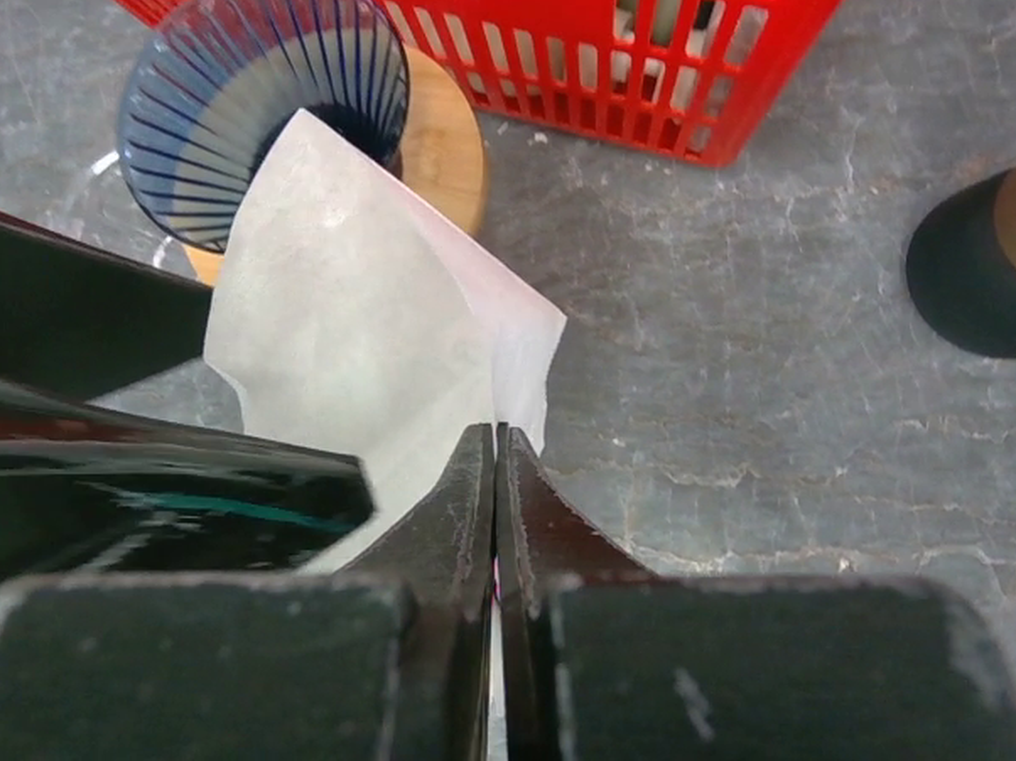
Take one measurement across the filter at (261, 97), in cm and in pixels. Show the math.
Actual span ≈ 9.4 cm
Edges: (122, 160), (396, 36)
Span in the image = √((396 − 122)² + (160 − 36)²) = 301 px
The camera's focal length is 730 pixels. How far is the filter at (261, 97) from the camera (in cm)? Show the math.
Distance = focal length × actual span / span in the image = 730 × 9.4 / 301 = 22.8 cm
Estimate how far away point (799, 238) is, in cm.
38.7
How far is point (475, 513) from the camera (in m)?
0.097
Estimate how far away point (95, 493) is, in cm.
9.8
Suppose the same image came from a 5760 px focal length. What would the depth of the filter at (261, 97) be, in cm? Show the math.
Distance = focal length × actual span / span in the image = 5760 × 9.4 / 301 = 179.9 cm
